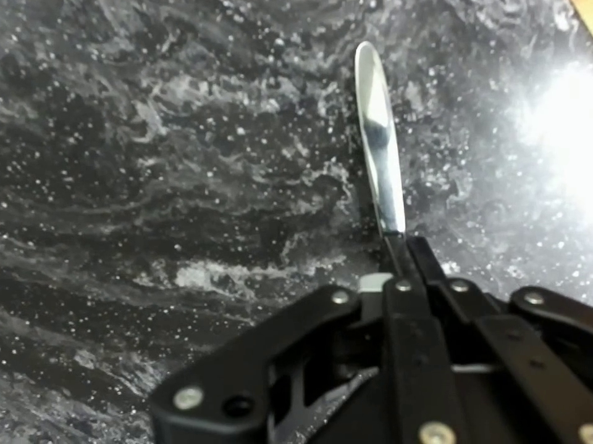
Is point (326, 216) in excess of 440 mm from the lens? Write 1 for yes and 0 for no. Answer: 0
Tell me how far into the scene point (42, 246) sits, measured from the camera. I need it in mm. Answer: 180 mm, roughly.
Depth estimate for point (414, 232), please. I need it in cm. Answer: Around 17.8 cm.
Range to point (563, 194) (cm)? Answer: Estimated at 17.3 cm.
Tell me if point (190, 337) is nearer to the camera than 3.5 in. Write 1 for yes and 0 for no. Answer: 0
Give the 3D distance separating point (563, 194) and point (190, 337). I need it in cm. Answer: Around 16.1 cm, point to point.
